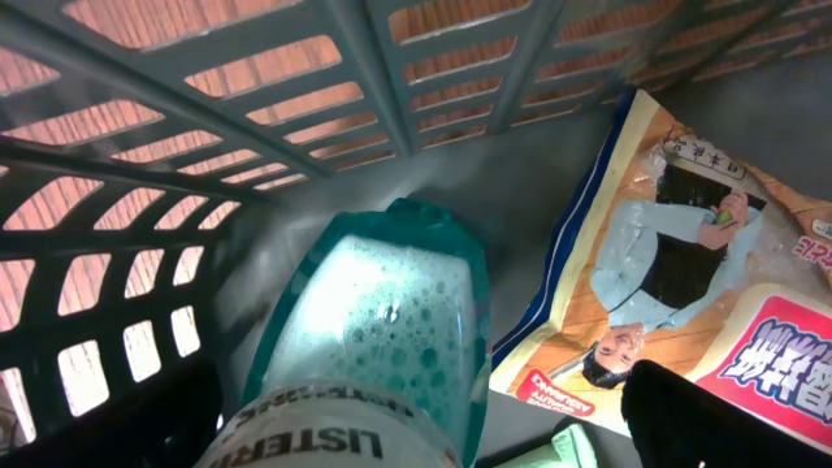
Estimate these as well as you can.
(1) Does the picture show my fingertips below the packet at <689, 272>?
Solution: Yes.
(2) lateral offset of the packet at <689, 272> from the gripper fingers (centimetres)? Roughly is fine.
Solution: Right: 9 cm.
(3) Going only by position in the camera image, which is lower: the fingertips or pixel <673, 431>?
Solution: Pixel <673, 431>.
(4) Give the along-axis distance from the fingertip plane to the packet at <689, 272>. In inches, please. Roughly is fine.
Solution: 2 in.
